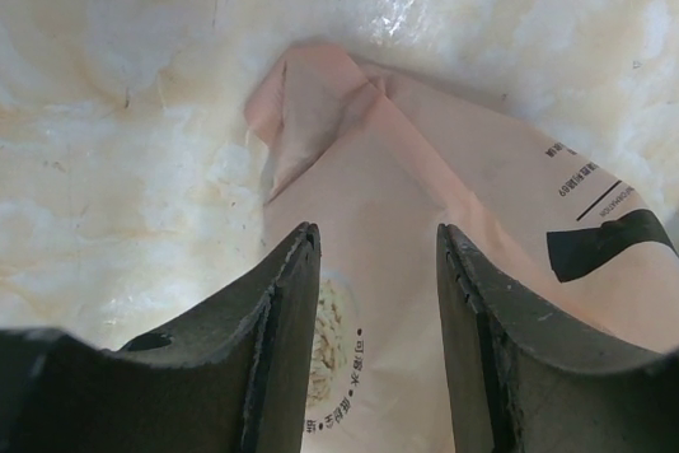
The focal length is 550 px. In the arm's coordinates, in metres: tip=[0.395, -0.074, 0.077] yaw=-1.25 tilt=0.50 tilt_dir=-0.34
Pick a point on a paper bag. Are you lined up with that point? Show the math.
Paper bag: pixel (401, 160)
Going straight down, the gripper lands at: (354, 199)
Offset right in the picture ≈ 0.015 m
Offset up in the picture ≈ 0.011 m
Picture right, in the arm's axes = (cos(yaw), sin(yaw)) = (cos(-1.25), sin(-1.25)) = (0.315, -0.949)
Picture up, in the arm's axes = (-sin(yaw), cos(yaw)) = (0.949, 0.315)
Move = offset right × picture right + offset up × picture up = 0.015 × (0.315, -0.949) + 0.011 × (0.949, 0.315) = (0.015, -0.011) m
Target = tip + move = (0.395, -0.074) + (0.015, -0.011) = (0.410, -0.085) m
Distance to move = √(0.015² + (-0.011)²) = 0.019 m
Lined up (within 0.02 m)? 0.019 < 0.02, so yes
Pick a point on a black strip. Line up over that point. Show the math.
Black strip: pixel (584, 250)
Going straight down, the gripper lands at: (354, 199)
Offset right in the picture ≈ 0.059 m
Offset up in the picture ≈ -0.009 m
Picture right, in the arm's axes = (cos(yaw), sin(yaw)) = (cos(-1.25), sin(-1.25)) = (0.315, -0.949)
Picture up, in the arm's axes = (-sin(yaw), cos(yaw)) = (0.949, 0.315)
Move = offset right × picture right + offset up × picture up = 0.059 × (0.315, -0.949) + (-0.009) × (0.949, 0.315) = (0.010, -0.059) m
Target = tip + move = (0.395, -0.074) + (0.010, -0.059) = (0.405, -0.133) m
Distance to move = √(0.010² + (-0.059)²) = 0.060 m
Already lined up (within 0.02 m)? 0.060 ≥ 0.02, so no
